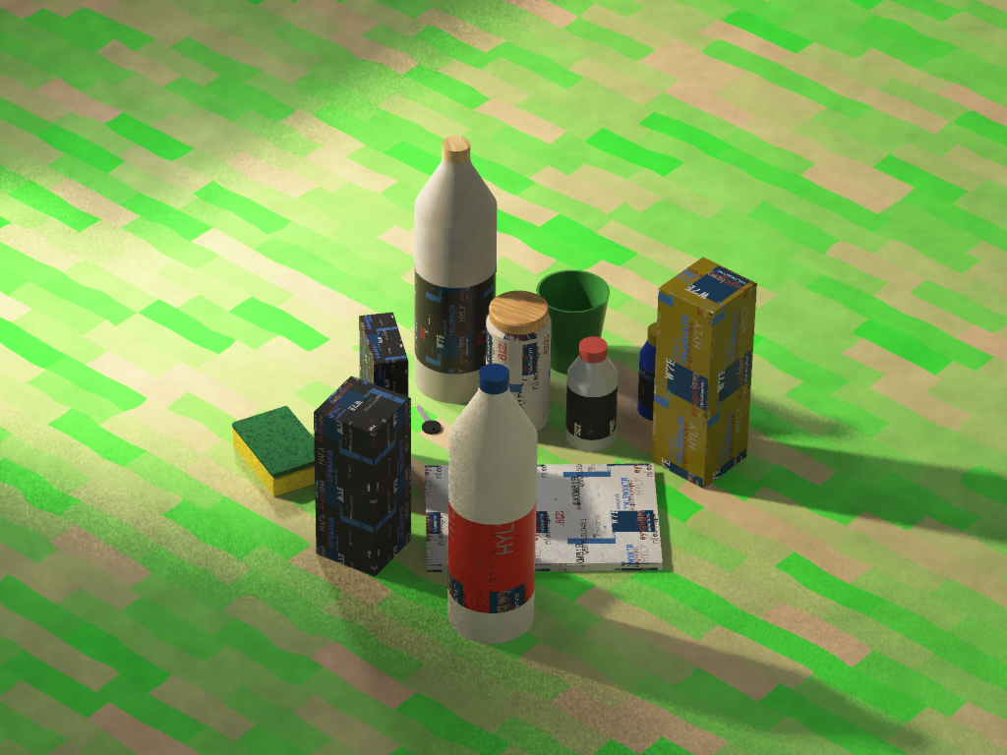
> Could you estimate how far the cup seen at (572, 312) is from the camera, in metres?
Depth: 4.6 metres.
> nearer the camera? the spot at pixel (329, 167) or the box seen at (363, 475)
Closer: the box seen at (363, 475)
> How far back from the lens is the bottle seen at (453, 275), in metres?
It's roughly 4.5 metres from the lens.
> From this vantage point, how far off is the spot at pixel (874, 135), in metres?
It's about 5.1 metres away.
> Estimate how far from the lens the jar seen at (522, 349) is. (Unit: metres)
The depth is 4.5 metres.
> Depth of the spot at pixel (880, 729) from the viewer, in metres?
4.2 metres or so.
